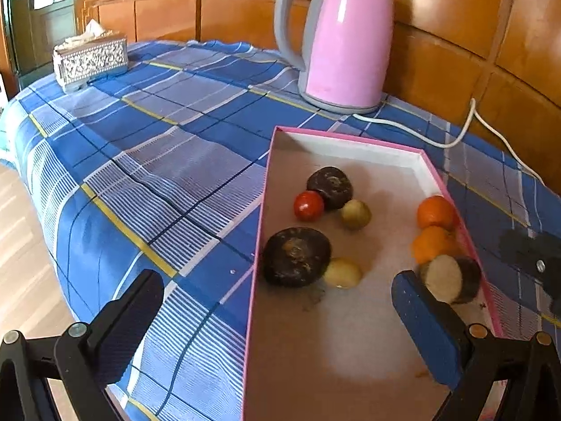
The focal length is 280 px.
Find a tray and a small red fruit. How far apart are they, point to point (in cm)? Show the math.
Tray: at (340, 381), depth: about 14.1 cm
Small red fruit: at (307, 204), depth: about 22.9 cm
Offset in the image plane: about 11.1 cm
Depth offset = 22.9 - 14.1 = 8.8 cm
Distance = sqrt(offset in the image plane^2 + depth offset^2) = sqrt(11.1^2 + 8.8^2) = 14.2 cm
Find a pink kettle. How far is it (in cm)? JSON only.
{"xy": [342, 63], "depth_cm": 36.7}
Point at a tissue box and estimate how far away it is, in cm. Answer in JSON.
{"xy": [79, 61], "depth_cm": 41.5}
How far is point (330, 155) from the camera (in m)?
0.32
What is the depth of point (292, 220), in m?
0.24
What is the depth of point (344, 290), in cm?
19.3
